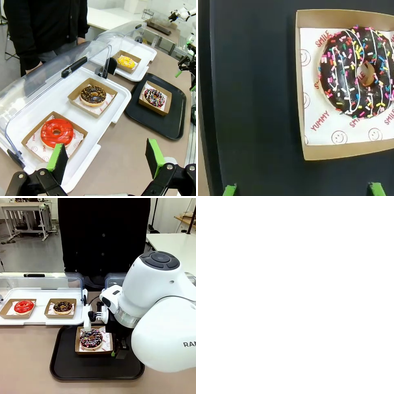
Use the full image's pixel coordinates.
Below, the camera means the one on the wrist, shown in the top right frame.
| measured depth of the donut seen at column 359, row 72 (cm) | 22.5 |
| camera range to the point at column 274, row 117 (cm) | 22.7 |
| distance camera to the point at column 276, row 177 (cm) | 23.0 |
| direct distance the point at column 326, row 40–the donut seen at column 359, row 72 (cm) | 4.5 |
| the point at column 327, row 152 to the point at column 274, row 117 straight line (cm) | 6.3 |
| the point at column 285, row 39 camera depth (cm) | 22.2 |
| the point at column 298, row 112 depth from viewpoint (cm) | 22.9 |
| viewer distance to the point at column 200, row 150 (cm) | 22.3 |
